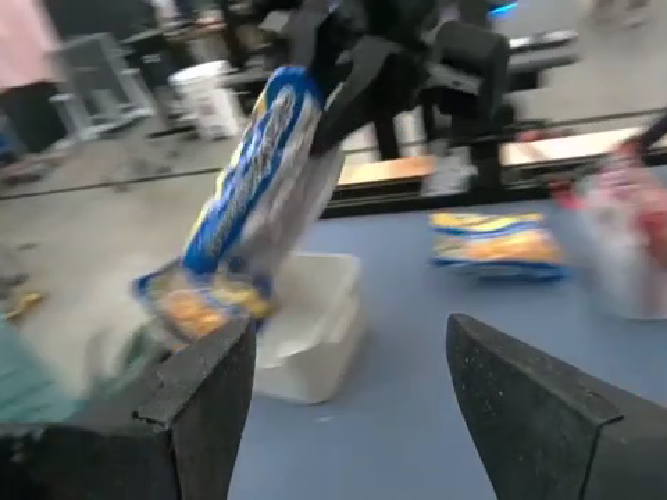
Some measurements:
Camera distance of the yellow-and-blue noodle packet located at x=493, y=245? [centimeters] It's roughly 47.8 centimeters from the lens.
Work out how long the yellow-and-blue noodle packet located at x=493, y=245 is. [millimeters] 125 millimeters or so.
